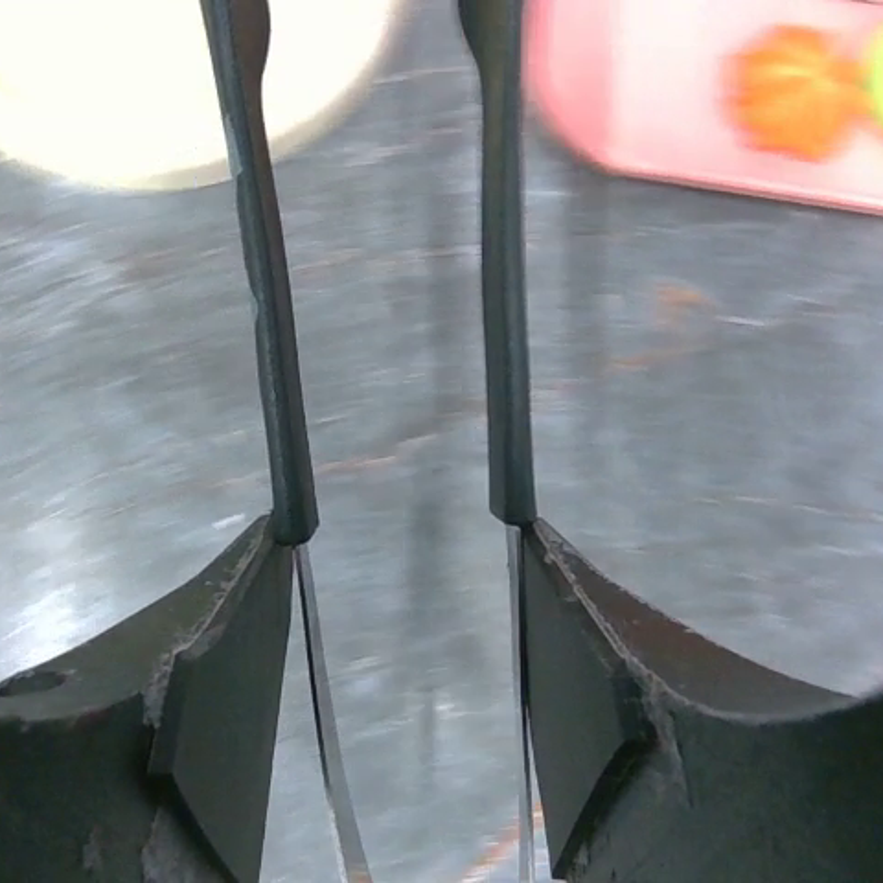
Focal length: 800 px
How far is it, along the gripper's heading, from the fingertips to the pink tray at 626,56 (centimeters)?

approx. 17 cm

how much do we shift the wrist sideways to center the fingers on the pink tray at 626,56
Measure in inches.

3 in right

